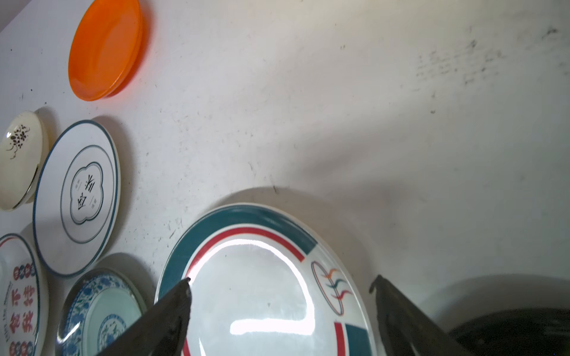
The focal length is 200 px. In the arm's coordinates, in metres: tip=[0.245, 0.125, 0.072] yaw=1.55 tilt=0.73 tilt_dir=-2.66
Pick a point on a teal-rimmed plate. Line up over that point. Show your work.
Teal-rimmed plate: pixel (278, 302)
Where the gripper would land: (312, 264)
Error right in the image ≈ -0.031 m
Error up in the image ≈ -0.032 m
Image right, in the arm's axes = (cos(yaw), sin(yaw)) = (cos(1.55), sin(1.55)) = (0.021, 1.000)
Image up, in the arm's axes = (-sin(yaw), cos(yaw)) = (-1.000, 0.021)
Move = error right * image right + error up * image up = -0.031 * (0.021, 1.000) + (-0.032) * (-1.000, 0.021) = (0.031, -0.032) m
New position = tip + move = (0.245, 0.125) + (0.031, -0.032) = (0.276, 0.093) m
Length of the move = sqrt(0.031^2 + (-0.032)^2) = 0.045 m
Lined up before moving (within 0.02 m)? 0.045 >= 0.02, so no
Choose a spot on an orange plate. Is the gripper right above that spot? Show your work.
Orange plate: pixel (105, 45)
Where the gripper would land: (312, 264)
Error right in the image ≈ -0.298 m
Error up in the image ≈ 0.253 m
Image right, in the arm's axes = (cos(yaw), sin(yaw)) = (cos(1.55), sin(1.55)) = (0.021, 1.000)
Image up, in the arm's axes = (-sin(yaw), cos(yaw)) = (-1.000, 0.021)
Move = error right * image right + error up * image up = -0.298 * (0.021, 1.000) + 0.253 * (-1.000, 0.021) = (-0.259, -0.293) m
New position = tip + move = (0.245, 0.125) + (-0.259, -0.293) = (-0.014, -0.168) m
Length of the move = sqrt((-0.259)^2 + (-0.293)^2) = 0.391 m
Lined up (within 0.02 m)? 0.391 >= 0.02, so no
